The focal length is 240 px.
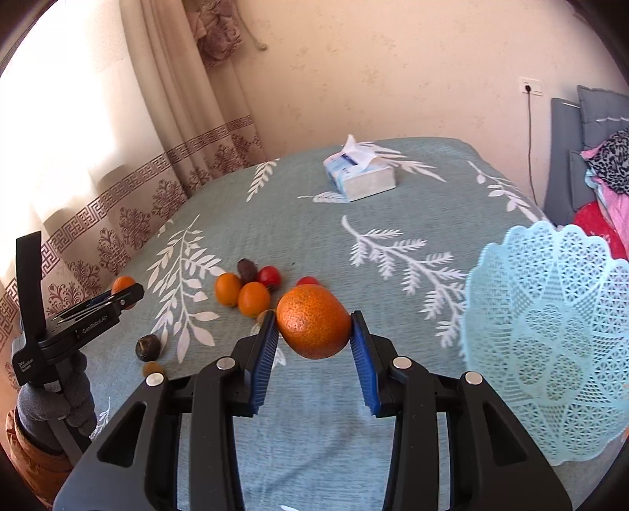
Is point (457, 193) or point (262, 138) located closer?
point (457, 193)

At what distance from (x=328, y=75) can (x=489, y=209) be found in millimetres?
1001

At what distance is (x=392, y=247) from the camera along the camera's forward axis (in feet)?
0.92

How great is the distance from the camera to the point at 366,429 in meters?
0.14

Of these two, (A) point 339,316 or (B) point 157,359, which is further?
(B) point 157,359

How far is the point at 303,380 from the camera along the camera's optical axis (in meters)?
0.19

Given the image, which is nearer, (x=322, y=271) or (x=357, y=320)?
(x=357, y=320)

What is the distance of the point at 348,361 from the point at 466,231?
0.22m

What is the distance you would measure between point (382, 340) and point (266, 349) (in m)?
0.05

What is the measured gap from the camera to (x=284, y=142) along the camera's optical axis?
1.13m

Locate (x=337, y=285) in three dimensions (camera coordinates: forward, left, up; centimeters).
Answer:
(26.4, -2.8, -3.0)

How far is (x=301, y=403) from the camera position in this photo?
0.17 meters

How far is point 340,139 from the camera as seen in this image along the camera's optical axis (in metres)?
1.08

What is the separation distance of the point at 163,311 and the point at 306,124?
1.07 meters

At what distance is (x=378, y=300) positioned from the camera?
23.2cm

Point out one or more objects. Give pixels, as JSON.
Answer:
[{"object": "pale blue lattice basket", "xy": [550, 334]}]

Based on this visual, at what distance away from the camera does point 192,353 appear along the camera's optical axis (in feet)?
0.79

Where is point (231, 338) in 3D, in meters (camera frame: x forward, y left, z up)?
(0.243, 0.087, -0.088)
